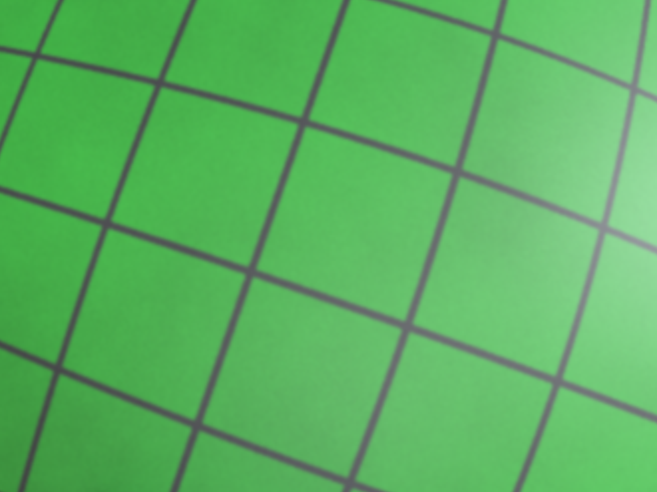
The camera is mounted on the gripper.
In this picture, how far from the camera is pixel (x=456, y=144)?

0.118 m

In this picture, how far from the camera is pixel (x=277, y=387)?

0.113 m

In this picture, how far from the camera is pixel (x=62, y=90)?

0.123 m

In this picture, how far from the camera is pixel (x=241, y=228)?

0.117 m

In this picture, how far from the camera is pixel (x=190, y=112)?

0.121 m

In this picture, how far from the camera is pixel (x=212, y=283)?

0.116 m

